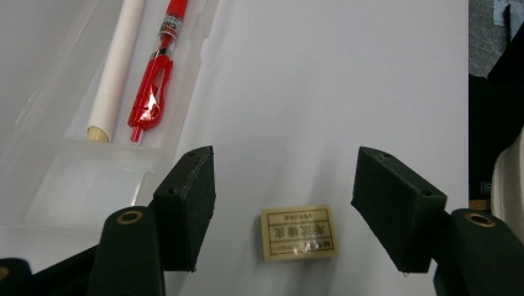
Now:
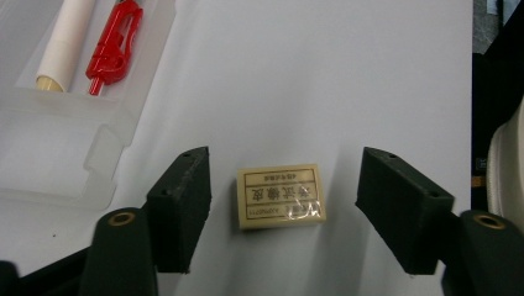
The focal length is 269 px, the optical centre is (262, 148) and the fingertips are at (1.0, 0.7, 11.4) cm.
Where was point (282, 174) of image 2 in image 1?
[300, 214]
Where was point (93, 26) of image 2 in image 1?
[130, 79]
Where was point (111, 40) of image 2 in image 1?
[148, 91]
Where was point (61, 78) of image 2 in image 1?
[107, 127]
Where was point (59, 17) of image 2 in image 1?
[104, 73]
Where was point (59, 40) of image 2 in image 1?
[105, 93]
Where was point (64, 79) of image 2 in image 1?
[109, 128]
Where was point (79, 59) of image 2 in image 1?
[120, 110]
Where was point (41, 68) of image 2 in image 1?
[91, 120]
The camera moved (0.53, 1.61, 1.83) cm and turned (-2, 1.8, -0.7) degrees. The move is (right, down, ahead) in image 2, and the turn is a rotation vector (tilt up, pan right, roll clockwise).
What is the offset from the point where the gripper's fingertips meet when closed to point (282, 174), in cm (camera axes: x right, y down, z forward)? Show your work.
Match in image 1: (300, 214)
Lens distortion: small
Corrected for the turn = (300, 214) rotated by (2, -1.8, 0.7) degrees = (290, 204)
Disparity in y = 204 - 174 = 30 px
Pixels from centre = 204 - 148 = 56 px
Depth = (focal length × move down - pixels from centre × move ahead) / disparity = (269 × 1.61 - 56 × 1.83) / 30 = (433.09 - 102.48) / 30 = 330.61 / 30 = 11.0 cm
Right of the camera = (x - centre x) × depth / focal length = (282 - 262) × 11.0 / 269 = 0.8 cm
Down from the camera = (y - centre y) × depth / focal length = (174 - 148) × 11.0 / 269 = 1.1 cm
From the fingertips = (right, down, depth) - fingertips = (0.8, 1.1, 11.0) - (1.0, 0.7, 11.4) = (-0.2, 0.4, -0.4) cm
Would the fingertips close on that exact spot? yes
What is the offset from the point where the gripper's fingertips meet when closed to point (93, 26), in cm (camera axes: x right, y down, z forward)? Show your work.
Match in image 1: (130, 79)
Lens distortion: small
Corrected for the turn = (130, 79) rotated by (2, -1.8, 0.7) degrees = (119, 66)
Disparity in y = 66 - 26 = 40 px
Pixels from centre = 66 - 148 = -82 px
Depth = (focal length × move down - pixels from centre × move ahead) / disparity = (269 × 1.61 - (-82) × 1.83) / 40 = (433.09 - (-150.06)) / 40 = 583.15 / 40 = 14.6 cm
Right of the camera = (x - centre x) × depth / focal length = (93 - 262) × 14.6 / 269 = -9.2 cm
Down from the camera = (y - centre y) × depth / focal length = (26 - 148) × 14.6 / 269 = -6.6 cm
From the fingertips = (right, down, depth) - fingertips = (-9.2, -6.6, 14.6) - (1.0, 0.7, 11.4) = (-10.2, -7.3, 3.2) cm
Would the fingertips close on that exact spot? no
